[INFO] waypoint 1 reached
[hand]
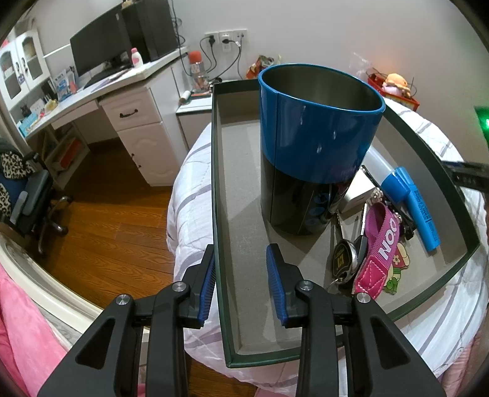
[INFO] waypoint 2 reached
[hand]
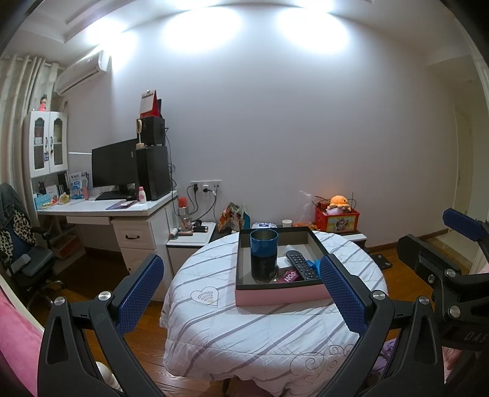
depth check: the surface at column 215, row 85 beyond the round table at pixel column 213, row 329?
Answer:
Yes
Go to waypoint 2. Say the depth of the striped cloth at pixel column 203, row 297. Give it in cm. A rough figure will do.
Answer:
37 cm
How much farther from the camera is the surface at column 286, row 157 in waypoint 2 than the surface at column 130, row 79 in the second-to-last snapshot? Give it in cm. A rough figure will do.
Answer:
82 cm
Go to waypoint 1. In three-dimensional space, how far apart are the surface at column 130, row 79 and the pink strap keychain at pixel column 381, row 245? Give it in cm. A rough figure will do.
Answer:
87 cm
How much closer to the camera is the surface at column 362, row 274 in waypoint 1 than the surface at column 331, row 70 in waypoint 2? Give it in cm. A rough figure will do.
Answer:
107 cm
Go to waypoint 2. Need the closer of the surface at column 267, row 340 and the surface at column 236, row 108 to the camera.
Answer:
The surface at column 267, row 340
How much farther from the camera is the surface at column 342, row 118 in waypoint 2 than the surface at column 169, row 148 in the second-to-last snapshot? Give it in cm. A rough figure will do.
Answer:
39 cm
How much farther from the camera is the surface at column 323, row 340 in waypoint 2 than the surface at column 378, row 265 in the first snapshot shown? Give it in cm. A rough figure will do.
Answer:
13 cm
